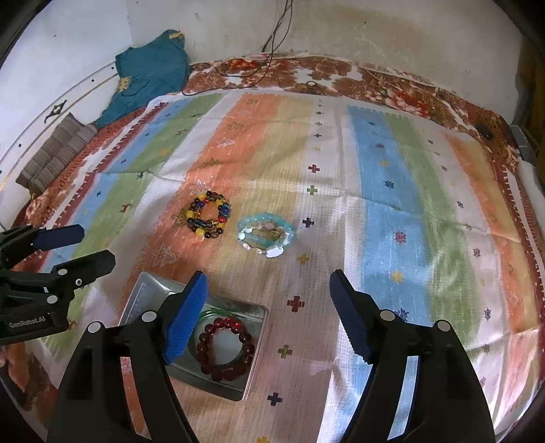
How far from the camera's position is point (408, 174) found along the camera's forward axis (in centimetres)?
34.9

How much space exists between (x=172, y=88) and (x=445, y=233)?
0.98 metres

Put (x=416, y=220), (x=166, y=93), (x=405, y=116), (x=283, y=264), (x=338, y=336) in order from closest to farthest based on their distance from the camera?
(x=338, y=336)
(x=283, y=264)
(x=416, y=220)
(x=405, y=116)
(x=166, y=93)

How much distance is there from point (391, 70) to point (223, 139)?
2.585ft

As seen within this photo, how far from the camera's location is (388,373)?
0.148 feet

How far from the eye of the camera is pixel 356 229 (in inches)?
10.99

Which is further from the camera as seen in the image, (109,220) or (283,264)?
(109,220)

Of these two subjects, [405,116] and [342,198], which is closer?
[342,198]

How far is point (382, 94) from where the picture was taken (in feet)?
1.85

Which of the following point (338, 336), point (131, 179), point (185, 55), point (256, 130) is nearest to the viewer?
point (338, 336)

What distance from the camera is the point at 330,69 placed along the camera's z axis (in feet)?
2.07

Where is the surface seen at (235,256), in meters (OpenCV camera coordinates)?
(-0.049, 0.044, 0.272)

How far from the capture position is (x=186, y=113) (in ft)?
1.72

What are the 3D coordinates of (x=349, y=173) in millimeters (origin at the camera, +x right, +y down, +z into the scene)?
(136, -86, 345)

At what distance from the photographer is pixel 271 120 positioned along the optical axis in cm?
46.3

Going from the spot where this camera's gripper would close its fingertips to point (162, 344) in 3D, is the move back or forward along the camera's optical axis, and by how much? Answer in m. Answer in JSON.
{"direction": "back", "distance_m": 0.067}

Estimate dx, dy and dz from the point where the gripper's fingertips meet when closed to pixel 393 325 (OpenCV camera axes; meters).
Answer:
(0.048, 0.005, -0.063)

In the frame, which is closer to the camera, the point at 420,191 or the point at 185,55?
the point at 420,191

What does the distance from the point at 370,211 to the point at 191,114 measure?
1.736 ft

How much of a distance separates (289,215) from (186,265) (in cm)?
16.3

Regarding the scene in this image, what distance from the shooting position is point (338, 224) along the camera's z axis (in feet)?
0.94

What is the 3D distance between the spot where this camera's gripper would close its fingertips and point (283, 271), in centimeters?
13.0

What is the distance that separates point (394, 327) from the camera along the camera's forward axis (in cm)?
6.5

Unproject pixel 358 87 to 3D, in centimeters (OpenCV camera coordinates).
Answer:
(30.7, -47.8, 58.3)

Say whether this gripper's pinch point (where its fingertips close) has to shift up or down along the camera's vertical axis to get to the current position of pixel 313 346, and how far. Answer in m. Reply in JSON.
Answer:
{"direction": "down", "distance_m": 0.095}

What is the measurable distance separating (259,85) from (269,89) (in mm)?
55

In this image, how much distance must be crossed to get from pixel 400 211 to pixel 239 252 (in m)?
0.26
